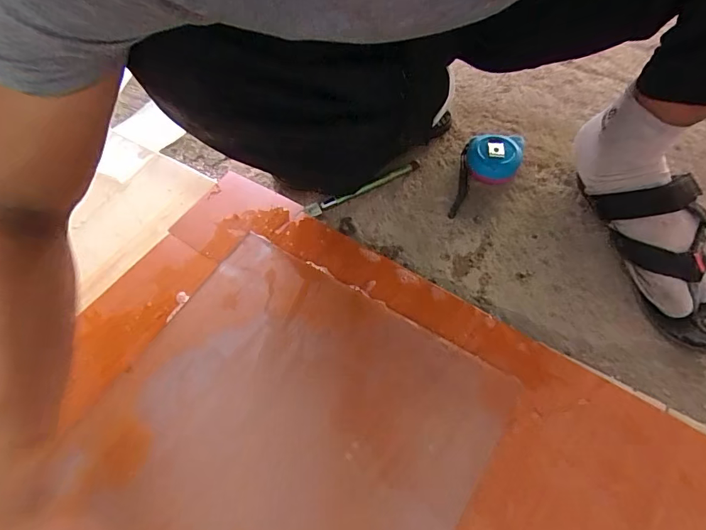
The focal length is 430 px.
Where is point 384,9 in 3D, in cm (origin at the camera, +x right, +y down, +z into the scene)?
(1.9, -15.5, 26.3)

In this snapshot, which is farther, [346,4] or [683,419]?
[683,419]

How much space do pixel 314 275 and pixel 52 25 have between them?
29.2 centimetres

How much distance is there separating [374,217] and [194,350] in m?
0.25

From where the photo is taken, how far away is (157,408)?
0.39m

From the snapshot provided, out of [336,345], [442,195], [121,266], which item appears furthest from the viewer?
[442,195]

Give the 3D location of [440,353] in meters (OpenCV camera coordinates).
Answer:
(0.081, 0.083, 0.404)

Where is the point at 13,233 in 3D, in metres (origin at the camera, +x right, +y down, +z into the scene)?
(-0.243, -0.023, 0.311)

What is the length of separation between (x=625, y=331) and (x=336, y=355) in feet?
0.96

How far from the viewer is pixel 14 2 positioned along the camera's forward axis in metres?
0.20

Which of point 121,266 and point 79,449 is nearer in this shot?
point 79,449

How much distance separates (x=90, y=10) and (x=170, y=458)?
324 millimetres

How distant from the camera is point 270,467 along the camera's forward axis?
359mm

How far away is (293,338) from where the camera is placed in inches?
16.36

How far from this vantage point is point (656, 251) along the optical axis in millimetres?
443

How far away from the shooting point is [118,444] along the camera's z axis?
366mm

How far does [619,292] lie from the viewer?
466 millimetres

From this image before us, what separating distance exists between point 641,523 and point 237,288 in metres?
0.40

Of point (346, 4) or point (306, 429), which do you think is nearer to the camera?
point (346, 4)

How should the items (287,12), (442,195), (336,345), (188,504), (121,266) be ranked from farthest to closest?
(442,195), (121,266), (336,345), (188,504), (287,12)

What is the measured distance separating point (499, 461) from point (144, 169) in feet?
1.73

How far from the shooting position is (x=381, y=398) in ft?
1.26

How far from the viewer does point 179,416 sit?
382 millimetres
